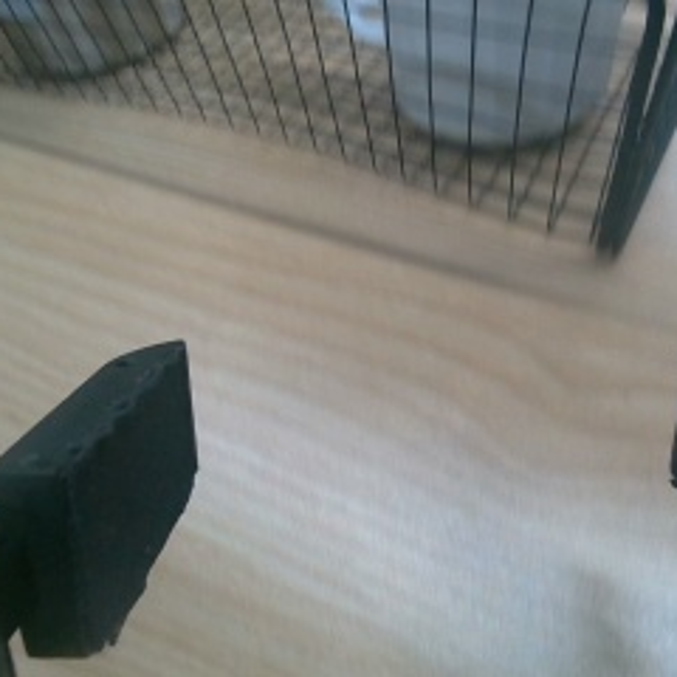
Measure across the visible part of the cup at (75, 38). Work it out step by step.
Actual span ≈ 7.2 cm
Endpoints: (9, 38), (170, 38)
Span in the image = 170 − 9 = 161 px
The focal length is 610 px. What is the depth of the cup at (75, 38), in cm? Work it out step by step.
Distance = focal length × actual span ÷ span in the image = 610 × 7.2 ÷ 161 = 27.3 cm
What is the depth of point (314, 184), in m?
0.222
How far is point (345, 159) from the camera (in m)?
0.229
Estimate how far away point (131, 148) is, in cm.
24.9
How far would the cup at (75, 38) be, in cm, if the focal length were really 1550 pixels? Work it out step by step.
Distance = focal length × actual span ÷ span in the image = 1550 × 7.2 ÷ 161 = 69.3 cm
